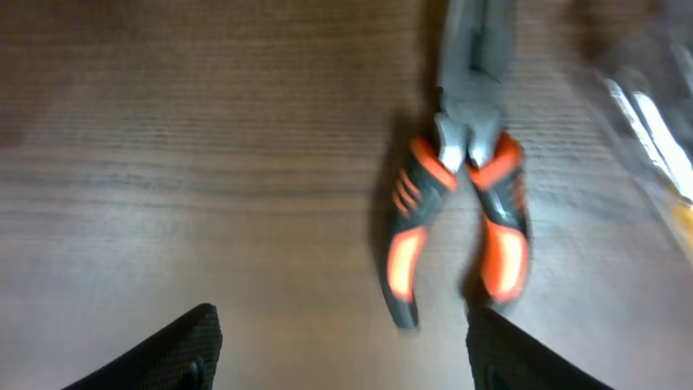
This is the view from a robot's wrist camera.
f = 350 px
Tool tip up/down in camera frame to the pliers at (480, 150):
Up
remaining stroke from the jaw tips to the pliers:
3 centimetres
the pliers left/right of gripper:
Right
